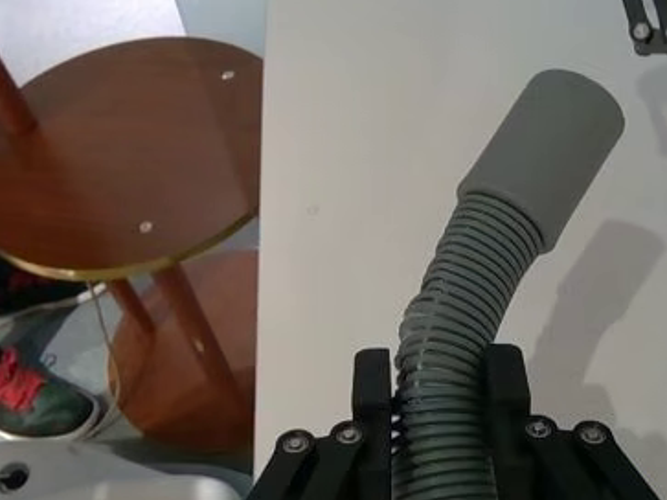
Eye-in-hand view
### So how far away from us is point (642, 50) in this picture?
approximately 0.231 m

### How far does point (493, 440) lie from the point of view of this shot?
approximately 0.149 m

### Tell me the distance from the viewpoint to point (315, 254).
approximately 0.348 m

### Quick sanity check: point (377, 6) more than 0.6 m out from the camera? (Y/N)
N

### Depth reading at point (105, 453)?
approximately 0.819 m

